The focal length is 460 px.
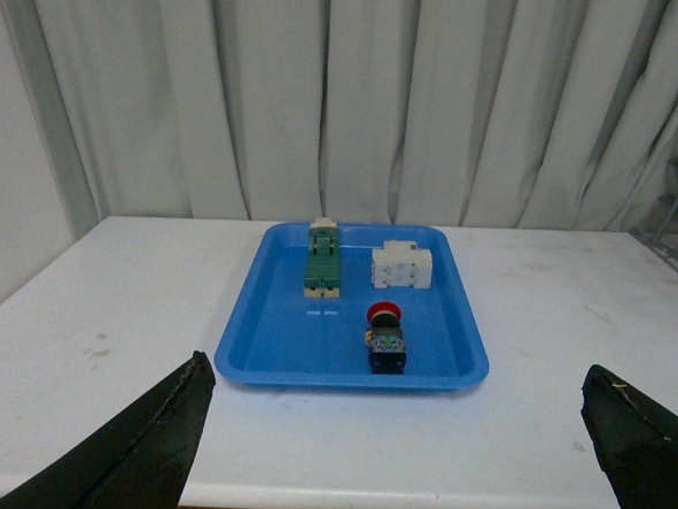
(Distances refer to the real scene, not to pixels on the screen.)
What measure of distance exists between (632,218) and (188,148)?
0.70 meters

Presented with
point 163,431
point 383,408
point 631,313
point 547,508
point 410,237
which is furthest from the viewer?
point 410,237

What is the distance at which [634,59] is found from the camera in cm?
59.9

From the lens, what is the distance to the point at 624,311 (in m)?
0.56

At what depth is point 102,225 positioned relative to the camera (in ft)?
2.52

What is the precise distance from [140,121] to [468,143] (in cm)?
48.4

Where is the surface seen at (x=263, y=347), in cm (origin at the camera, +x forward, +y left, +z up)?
(49.6, 8.2, -10.1)

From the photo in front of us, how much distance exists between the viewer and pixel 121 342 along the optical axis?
509 millimetres

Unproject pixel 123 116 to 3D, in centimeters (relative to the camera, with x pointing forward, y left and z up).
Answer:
(68.0, 31.7, 20.2)

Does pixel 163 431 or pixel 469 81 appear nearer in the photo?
pixel 163 431

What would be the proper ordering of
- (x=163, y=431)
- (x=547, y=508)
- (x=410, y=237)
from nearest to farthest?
(x=163, y=431) < (x=547, y=508) < (x=410, y=237)

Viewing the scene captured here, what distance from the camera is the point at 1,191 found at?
57.6cm

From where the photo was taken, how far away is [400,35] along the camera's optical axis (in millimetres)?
592

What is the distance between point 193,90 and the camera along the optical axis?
0.64 meters

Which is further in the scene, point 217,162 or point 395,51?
point 217,162

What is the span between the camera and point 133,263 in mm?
657

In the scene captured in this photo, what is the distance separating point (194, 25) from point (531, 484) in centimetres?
62.9

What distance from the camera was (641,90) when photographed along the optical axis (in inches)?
23.76

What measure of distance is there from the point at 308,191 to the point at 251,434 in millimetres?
414

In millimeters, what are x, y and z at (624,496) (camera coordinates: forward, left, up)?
(84, -54, -46)

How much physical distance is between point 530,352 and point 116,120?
648 mm

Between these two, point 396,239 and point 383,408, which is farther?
point 396,239

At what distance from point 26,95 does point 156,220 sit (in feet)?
0.82
